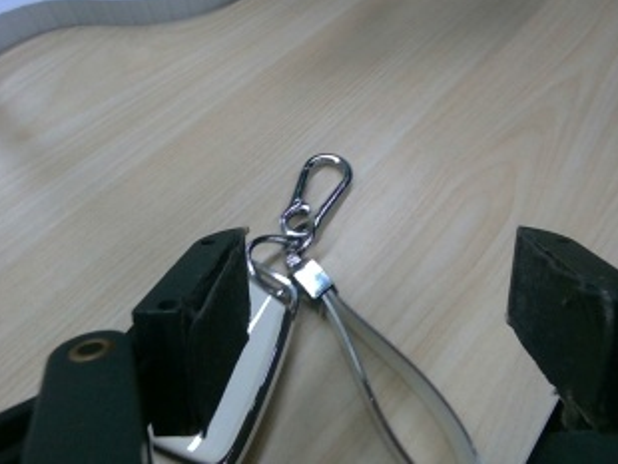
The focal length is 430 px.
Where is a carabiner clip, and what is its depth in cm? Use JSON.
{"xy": [302, 224], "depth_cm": 17.5}
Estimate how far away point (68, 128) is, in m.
0.20
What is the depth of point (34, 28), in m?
0.23
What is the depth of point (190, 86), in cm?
21.5
